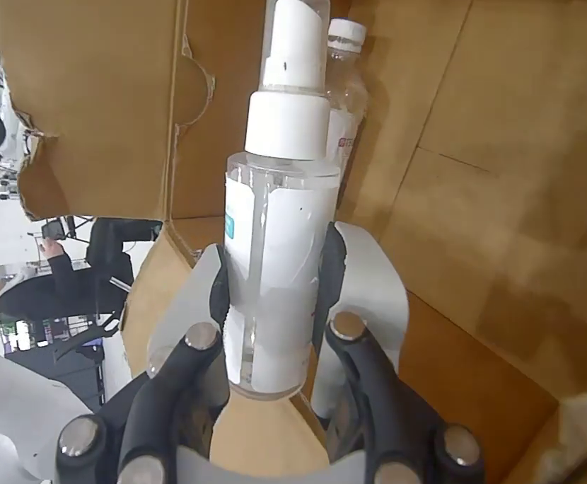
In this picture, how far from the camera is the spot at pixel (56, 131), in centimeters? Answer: About 24.4 centimeters from the camera.
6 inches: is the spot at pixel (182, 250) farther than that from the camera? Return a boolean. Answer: True
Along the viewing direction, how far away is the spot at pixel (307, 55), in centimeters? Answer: Roughly 10.0 centimeters.
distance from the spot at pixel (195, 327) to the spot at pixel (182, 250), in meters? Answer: Best guess: 0.208 meters.
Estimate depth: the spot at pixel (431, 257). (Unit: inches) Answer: Roughly 10.8 inches from the viewpoint.
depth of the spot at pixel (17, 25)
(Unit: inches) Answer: I'd estimate 8.1 inches.
